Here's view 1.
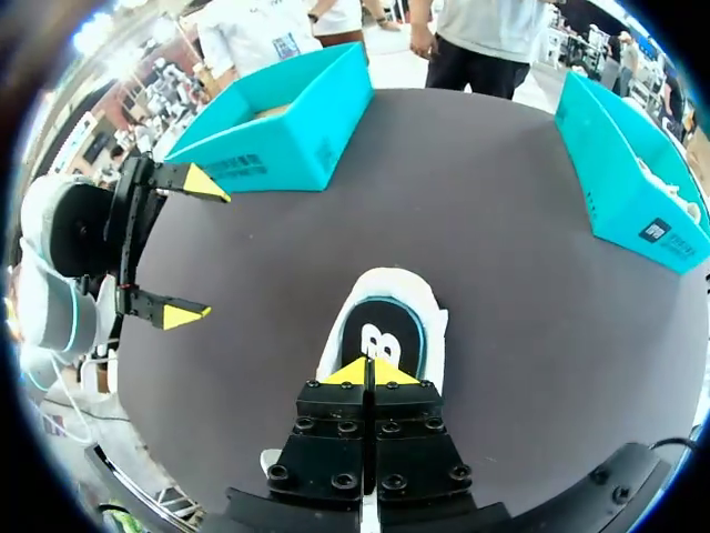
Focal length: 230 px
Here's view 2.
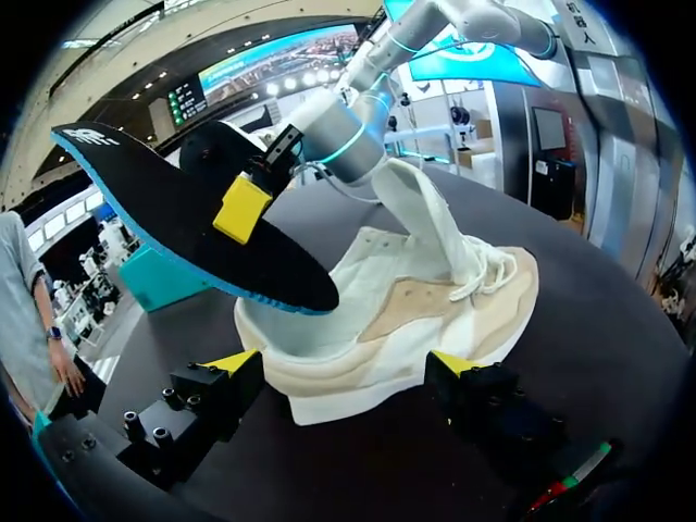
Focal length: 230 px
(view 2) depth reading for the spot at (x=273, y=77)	442.9 cm.
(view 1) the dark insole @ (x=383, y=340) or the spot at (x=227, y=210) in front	The dark insole @ (x=383, y=340).
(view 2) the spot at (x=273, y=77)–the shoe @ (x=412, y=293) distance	697.9 cm.
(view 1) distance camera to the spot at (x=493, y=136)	30.7 cm.
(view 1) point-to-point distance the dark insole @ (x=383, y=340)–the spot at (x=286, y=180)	28.4 cm.
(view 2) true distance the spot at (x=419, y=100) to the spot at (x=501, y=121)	301.6 cm.
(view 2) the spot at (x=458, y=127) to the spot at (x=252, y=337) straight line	289.8 cm.
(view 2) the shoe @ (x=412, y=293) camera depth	12.6 cm.
